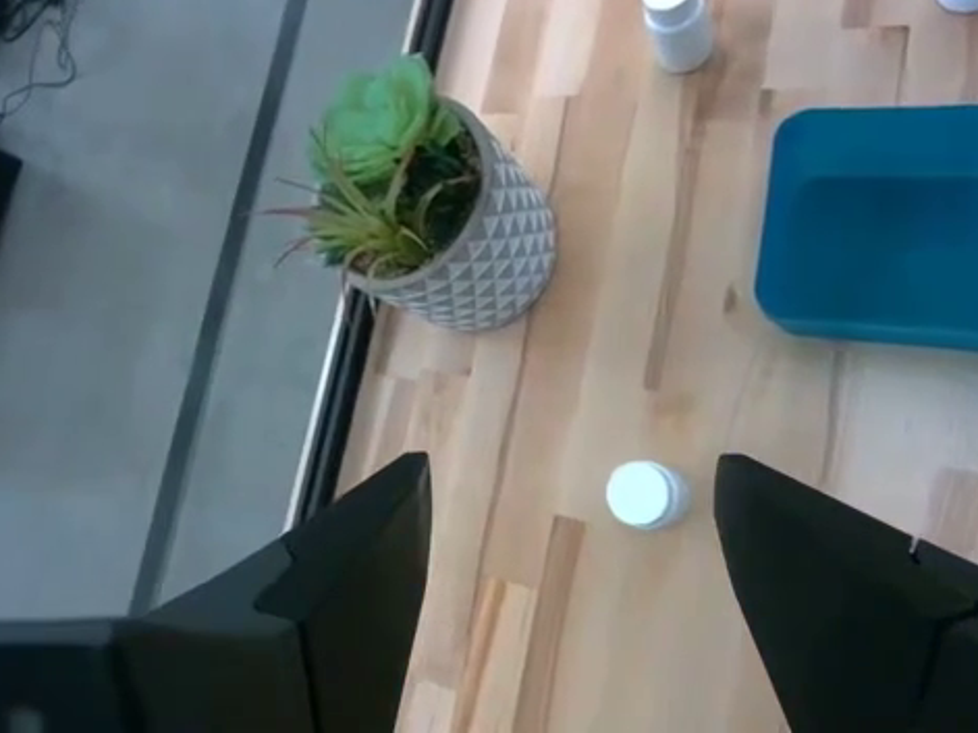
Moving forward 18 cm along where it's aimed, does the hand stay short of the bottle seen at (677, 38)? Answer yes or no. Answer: yes
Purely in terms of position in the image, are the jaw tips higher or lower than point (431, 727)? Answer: higher
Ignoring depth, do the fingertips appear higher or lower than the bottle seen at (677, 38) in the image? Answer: lower
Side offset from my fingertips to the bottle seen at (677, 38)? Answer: right by 0.101 m
